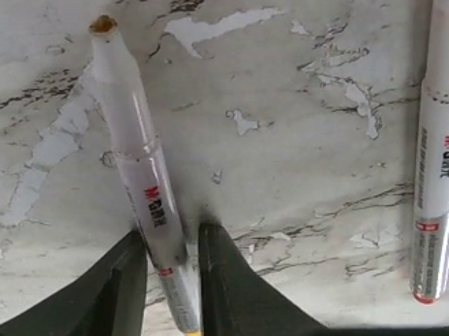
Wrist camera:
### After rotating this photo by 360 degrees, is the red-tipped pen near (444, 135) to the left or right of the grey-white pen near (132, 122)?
right

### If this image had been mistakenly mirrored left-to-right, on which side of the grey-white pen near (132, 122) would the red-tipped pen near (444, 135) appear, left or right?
left

